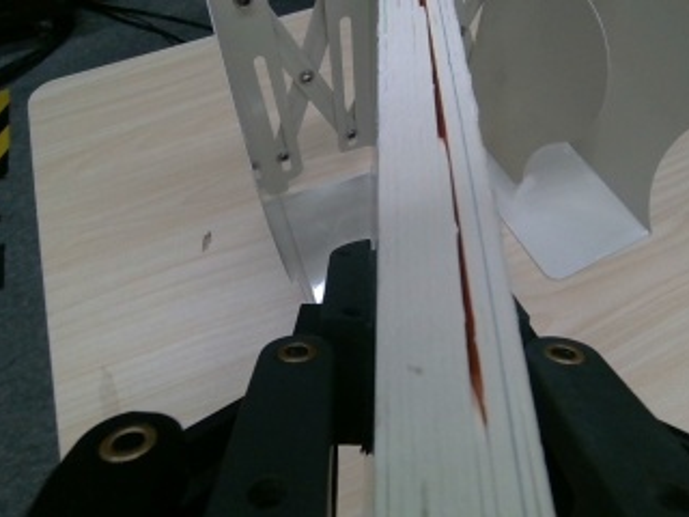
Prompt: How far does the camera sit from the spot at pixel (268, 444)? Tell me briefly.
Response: Maybe 5.8 centimeters.

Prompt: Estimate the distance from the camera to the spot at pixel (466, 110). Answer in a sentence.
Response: The camera is 9.9 centimeters from the spot at pixel (466, 110).

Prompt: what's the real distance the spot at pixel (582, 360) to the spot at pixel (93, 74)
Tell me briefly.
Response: Looks like 47.6 centimeters.

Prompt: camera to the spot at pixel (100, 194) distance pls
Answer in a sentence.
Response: I'd estimate 36.0 centimeters.

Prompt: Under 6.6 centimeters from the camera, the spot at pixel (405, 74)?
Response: No.

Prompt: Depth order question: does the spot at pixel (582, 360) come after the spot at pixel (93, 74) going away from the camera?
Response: No.

